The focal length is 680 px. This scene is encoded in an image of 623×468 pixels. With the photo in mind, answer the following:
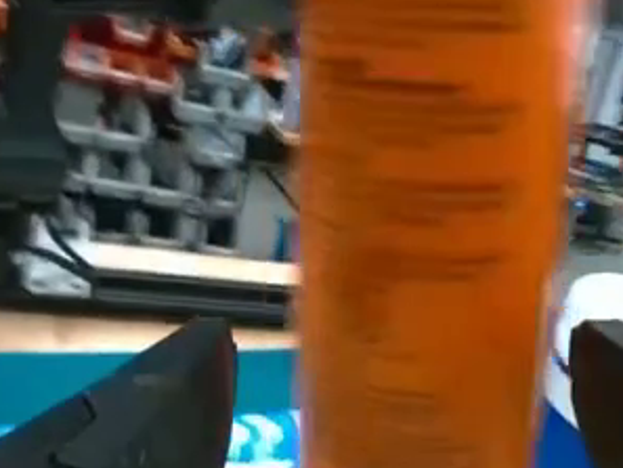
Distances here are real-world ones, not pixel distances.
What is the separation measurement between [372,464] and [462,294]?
2.7 centimetres

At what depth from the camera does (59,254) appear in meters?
0.626

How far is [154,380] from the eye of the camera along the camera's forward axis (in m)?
0.078

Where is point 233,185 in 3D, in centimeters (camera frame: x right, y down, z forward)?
(-25.5, -16.1, 226.0)

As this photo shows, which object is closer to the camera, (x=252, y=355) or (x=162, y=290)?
(x=252, y=355)

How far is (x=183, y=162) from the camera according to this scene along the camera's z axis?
2.246 m

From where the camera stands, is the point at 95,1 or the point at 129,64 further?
the point at 129,64

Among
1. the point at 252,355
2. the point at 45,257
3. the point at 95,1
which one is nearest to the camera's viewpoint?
the point at 95,1

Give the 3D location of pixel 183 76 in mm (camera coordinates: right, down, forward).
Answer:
(-397, -491, 2117)

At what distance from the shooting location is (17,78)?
51.8 cm

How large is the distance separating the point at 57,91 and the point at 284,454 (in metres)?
0.333

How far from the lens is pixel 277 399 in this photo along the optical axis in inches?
18.39

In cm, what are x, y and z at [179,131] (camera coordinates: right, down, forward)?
(-42.9, -33.7, 222.4)

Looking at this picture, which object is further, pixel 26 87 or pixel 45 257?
pixel 45 257

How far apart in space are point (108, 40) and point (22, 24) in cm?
170.8

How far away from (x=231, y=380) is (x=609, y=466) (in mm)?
53

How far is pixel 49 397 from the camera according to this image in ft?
1.314

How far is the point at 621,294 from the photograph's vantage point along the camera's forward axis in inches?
11.85

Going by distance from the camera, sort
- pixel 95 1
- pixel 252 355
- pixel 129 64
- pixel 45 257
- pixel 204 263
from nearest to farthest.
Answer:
pixel 95 1
pixel 252 355
pixel 45 257
pixel 204 263
pixel 129 64

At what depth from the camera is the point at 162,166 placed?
2302 millimetres

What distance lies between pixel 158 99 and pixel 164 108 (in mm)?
57

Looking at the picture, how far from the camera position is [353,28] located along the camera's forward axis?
8.4cm

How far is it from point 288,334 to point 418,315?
57.2 cm
